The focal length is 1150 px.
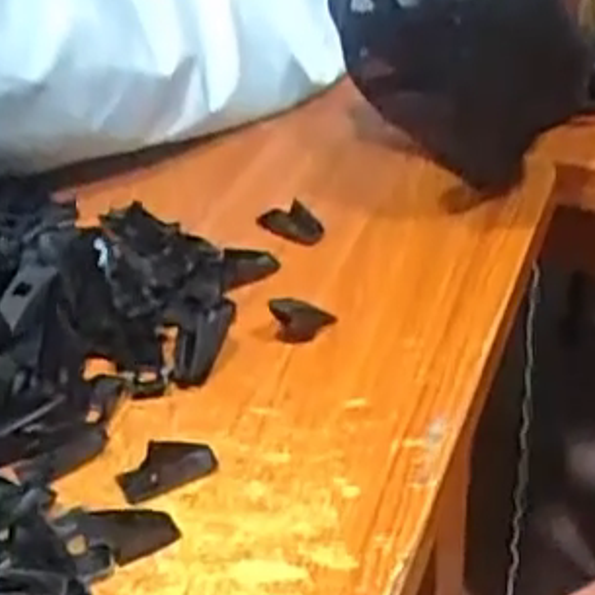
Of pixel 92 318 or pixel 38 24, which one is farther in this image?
pixel 38 24

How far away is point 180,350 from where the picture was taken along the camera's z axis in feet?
1.79

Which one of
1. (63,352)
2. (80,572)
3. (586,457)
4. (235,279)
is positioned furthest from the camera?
(586,457)

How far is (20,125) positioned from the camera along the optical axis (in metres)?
0.63

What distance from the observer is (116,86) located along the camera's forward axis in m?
0.66

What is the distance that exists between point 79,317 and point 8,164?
14.6 cm

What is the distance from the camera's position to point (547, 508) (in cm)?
128.8

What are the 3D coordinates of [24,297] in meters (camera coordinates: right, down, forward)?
(-0.123, 0.000, 0.522)

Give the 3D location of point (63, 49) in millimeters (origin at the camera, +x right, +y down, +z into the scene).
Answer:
(-124, -132, 616)

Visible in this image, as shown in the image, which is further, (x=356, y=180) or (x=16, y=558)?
(x=356, y=180)

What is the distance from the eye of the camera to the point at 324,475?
0.49 m

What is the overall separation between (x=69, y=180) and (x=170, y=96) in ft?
0.25

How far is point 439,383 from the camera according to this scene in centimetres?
54.3

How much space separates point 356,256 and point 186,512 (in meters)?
0.20

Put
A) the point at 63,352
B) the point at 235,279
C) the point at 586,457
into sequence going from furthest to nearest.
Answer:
the point at 586,457
the point at 235,279
the point at 63,352

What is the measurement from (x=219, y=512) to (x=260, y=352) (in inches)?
4.40

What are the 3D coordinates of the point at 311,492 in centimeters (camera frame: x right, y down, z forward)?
(0.6, 8.1, 47.8)

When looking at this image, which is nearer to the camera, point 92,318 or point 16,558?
point 16,558

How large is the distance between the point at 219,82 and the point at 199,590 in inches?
23.72

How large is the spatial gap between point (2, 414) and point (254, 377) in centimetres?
11.8

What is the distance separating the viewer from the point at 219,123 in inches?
28.47

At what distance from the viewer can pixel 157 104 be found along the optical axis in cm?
67.5

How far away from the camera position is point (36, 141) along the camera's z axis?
641 millimetres
